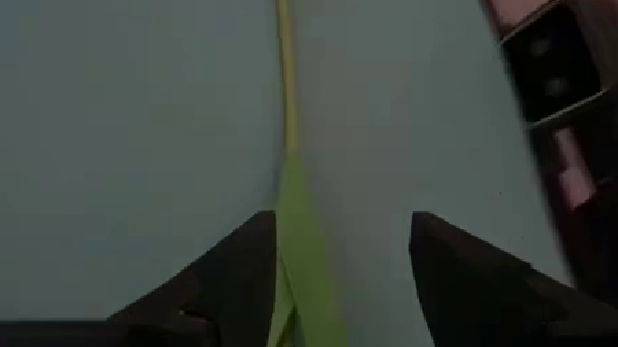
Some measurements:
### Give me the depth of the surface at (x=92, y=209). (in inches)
5.8

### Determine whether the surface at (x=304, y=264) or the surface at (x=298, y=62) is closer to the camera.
surface at (x=304, y=264)

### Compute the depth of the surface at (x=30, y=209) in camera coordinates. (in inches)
5.6

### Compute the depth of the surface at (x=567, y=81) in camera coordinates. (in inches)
7.1

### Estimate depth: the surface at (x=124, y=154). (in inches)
6.1

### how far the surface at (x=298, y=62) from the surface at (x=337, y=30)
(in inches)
1.0

